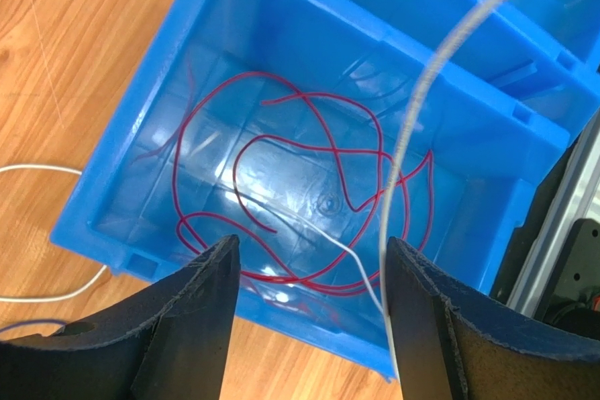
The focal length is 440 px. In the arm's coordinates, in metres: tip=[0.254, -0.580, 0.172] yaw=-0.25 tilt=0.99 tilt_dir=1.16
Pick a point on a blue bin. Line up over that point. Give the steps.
Blue bin: at (256, 19)
Where the gripper would land: (260, 241)
Gap right in the image ≈ -0.014 m
Gap up in the image ≈ 0.119 m
Image right, in the arm's axes = (cos(yaw), sin(yaw)) = (cos(-0.25), sin(-0.25)) = (0.969, -0.247)
Image up, in the arm's axes = (-sin(yaw), cos(yaw)) = (0.247, 0.969)
Move = gap right × image right + gap up × image up = -0.014 × (0.969, -0.247) + 0.119 × (0.247, 0.969) = (0.016, 0.119) m
New position = tip + move = (0.254, -0.580) + (0.016, 0.119) = (0.270, -0.461) m
Length of the move = √(0.016² + 0.119²) = 0.120 m
Already lined up (within 0.02 m)? 0.120 ≥ 0.02, so no
